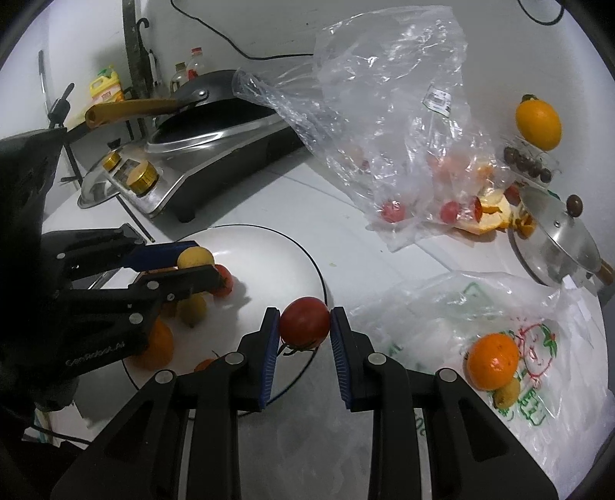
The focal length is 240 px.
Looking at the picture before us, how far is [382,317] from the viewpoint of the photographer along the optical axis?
0.171m

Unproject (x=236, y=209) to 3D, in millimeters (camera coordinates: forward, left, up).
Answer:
(300, 90, 55)

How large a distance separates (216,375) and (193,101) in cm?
44.5

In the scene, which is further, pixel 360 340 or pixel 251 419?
pixel 251 419

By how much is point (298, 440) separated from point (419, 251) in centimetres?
21.3

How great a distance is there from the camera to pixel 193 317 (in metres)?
0.166

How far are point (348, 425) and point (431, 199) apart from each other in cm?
23.0

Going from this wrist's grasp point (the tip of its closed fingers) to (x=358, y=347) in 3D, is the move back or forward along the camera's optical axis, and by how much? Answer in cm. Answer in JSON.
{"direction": "back", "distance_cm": 4.1}

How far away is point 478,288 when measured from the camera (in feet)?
0.495

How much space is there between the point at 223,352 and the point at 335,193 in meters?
0.244

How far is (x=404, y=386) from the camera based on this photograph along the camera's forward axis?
61mm

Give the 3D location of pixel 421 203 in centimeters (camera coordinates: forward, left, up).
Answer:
(23.3, -12.9, 5.2)

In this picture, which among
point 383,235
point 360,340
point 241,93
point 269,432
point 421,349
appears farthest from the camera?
point 241,93

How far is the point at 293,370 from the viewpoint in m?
0.131

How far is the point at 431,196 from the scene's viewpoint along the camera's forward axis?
22.7 cm

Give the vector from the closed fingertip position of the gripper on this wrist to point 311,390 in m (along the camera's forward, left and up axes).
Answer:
(0.015, -0.004, -0.060)

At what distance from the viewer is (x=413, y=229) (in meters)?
0.242

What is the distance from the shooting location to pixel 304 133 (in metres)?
0.310

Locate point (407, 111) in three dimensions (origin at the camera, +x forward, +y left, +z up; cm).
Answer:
(20.4, -11.1, 15.0)

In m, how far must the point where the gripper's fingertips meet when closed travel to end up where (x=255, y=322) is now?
0.067

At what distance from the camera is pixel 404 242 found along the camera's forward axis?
0.240 m

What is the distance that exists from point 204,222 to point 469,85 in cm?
54.8

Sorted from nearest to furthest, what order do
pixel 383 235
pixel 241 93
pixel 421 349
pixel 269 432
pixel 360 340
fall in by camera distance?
pixel 360 340 < pixel 269 432 < pixel 421 349 < pixel 383 235 < pixel 241 93

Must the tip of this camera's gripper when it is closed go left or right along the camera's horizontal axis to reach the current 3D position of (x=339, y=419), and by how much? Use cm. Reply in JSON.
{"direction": "right", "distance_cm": 2.3}

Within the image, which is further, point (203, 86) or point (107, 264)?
point (203, 86)

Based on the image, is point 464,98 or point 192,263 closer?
point 192,263

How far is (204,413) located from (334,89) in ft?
0.879
